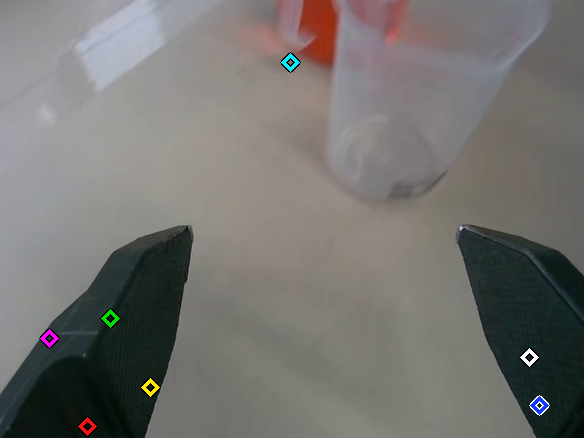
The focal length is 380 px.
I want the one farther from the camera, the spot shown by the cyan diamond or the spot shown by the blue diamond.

The spot shown by the cyan diamond

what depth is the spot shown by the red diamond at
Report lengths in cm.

Around 5.8 centimetres

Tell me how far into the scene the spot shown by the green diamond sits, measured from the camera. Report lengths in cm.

Around 6.1 centimetres

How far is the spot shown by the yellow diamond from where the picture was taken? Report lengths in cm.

Around 7.0 centimetres

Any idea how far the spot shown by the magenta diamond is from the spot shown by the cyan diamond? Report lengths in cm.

Around 21.8 centimetres

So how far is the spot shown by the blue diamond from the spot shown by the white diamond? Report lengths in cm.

Around 0.8 centimetres

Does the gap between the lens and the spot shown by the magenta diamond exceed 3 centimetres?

Yes

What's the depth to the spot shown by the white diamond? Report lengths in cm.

Around 7.1 centimetres

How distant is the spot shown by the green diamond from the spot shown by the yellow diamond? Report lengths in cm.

Around 1.8 centimetres

